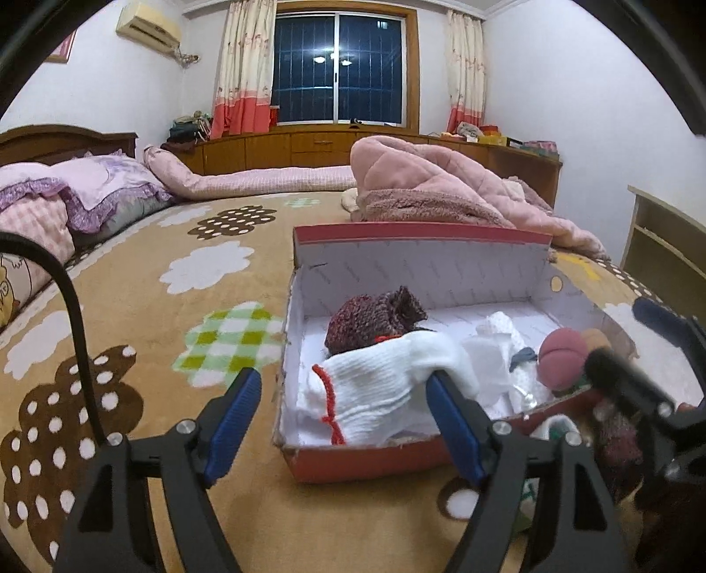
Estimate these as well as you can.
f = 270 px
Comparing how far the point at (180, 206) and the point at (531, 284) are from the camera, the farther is the point at (180, 206).
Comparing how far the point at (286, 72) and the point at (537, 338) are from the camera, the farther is the point at (286, 72).
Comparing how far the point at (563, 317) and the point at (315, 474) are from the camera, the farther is the point at (563, 317).
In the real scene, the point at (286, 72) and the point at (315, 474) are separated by 303.2 cm, point to point.
